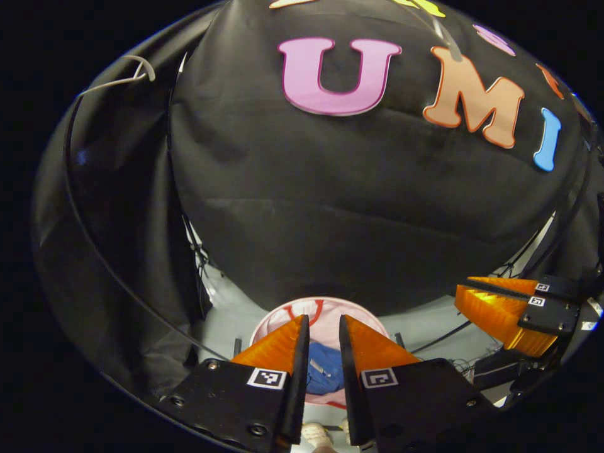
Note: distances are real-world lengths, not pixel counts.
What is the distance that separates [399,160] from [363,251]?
31.6cm

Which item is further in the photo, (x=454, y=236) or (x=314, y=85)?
(x=454, y=236)

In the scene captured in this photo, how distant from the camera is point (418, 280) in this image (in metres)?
0.60

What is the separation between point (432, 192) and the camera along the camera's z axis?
45.7 centimetres

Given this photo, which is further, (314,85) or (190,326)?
(190,326)

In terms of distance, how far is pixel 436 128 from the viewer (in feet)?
1.19

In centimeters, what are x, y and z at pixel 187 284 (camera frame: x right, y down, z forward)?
(-43.2, 23.8, 63.8)

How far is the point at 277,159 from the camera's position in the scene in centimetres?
48.3

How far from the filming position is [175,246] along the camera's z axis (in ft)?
1.85

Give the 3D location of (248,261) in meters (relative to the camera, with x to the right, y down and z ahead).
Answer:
(-0.183, 0.133, 0.659)

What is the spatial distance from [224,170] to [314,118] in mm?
283

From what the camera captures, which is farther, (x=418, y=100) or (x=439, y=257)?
(x=439, y=257)

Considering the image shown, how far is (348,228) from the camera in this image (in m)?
0.54

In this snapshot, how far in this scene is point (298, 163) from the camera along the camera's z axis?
483 millimetres

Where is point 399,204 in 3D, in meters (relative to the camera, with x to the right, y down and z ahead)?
(0.257, -0.067, 0.487)

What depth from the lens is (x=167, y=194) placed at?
0.51 metres

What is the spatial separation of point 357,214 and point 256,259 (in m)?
0.36

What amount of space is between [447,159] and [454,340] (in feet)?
3.08

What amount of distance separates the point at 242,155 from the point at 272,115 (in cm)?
14.2

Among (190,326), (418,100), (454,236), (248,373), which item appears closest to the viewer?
(248,373)

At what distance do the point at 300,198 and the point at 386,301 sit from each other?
0.56m

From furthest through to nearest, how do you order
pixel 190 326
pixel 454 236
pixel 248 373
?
pixel 190 326
pixel 454 236
pixel 248 373

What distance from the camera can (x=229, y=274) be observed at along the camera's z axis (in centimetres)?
72.0
